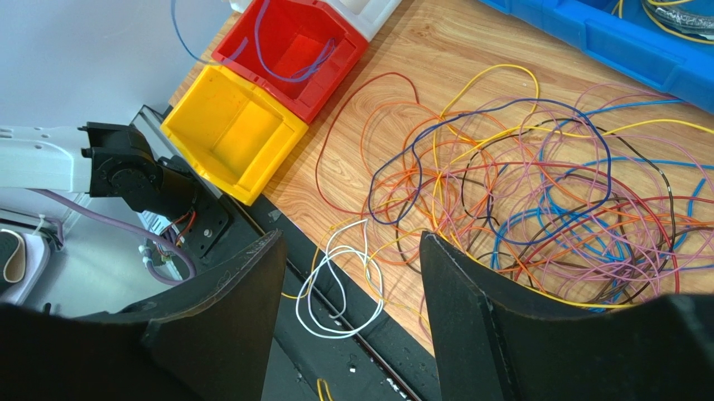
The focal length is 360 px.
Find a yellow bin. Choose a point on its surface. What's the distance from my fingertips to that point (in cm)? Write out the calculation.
Where the fingertips would meet: at (351, 240), depth ≈ 14.9 cm
Yellow bin: at (234, 131), depth ≈ 53.3 cm
Forward = object depth - fingertip depth = 53.3 - 14.9 = 38.4 cm
Right of the fingertips ≈ -17.4 cm
Down from the fingertips ≈ -11.8 cm
Straight-line distance = √(forward² + right² + down²) = √(38.4² + (-17.4)² + (-11.8)²) = 43.8 cm
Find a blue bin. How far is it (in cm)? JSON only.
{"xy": [667, 62], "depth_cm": 24.2}
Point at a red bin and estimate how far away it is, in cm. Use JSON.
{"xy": [308, 38], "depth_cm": 52.0}
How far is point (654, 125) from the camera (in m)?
0.28
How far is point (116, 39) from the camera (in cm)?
62.8
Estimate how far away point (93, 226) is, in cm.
64.3
